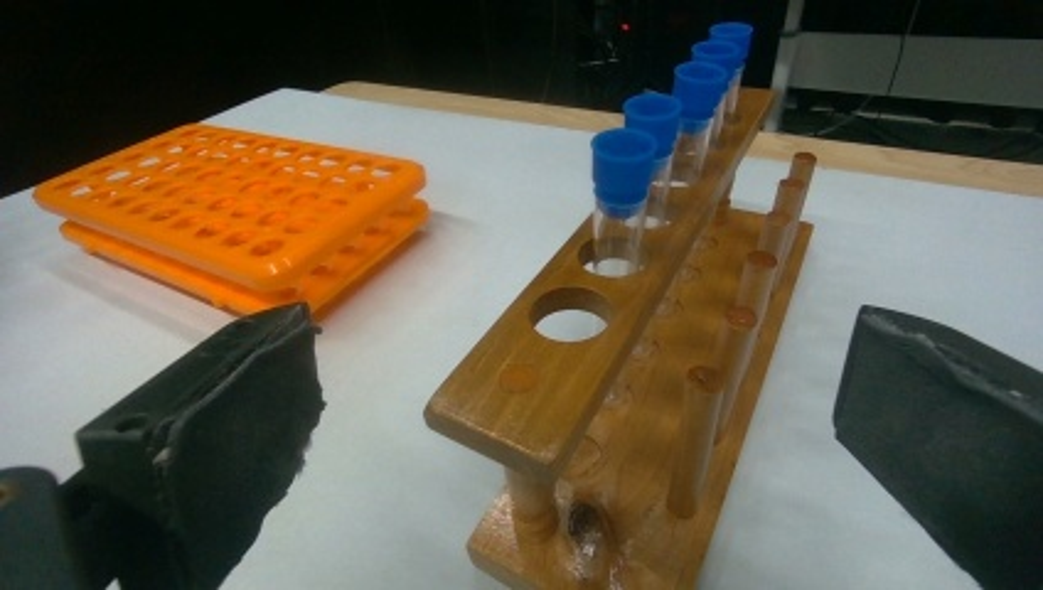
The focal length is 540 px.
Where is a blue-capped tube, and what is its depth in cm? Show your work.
Position in the image: (621, 146)
Opposite edges: (623, 129), (623, 274)
Apparent span = 274 − 129 = 145 px
Real span ≈ 4.1 cm
Depth = focal length × real span / apparent span = 540 × 4.1 / 145 = 15.3 cm
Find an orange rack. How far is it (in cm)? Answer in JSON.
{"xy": [254, 217], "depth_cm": 28.9}
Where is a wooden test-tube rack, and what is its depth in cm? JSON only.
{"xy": [562, 532], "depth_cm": 17.2}
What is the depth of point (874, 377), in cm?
7.9
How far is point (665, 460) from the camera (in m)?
0.188
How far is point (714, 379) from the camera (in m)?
0.137
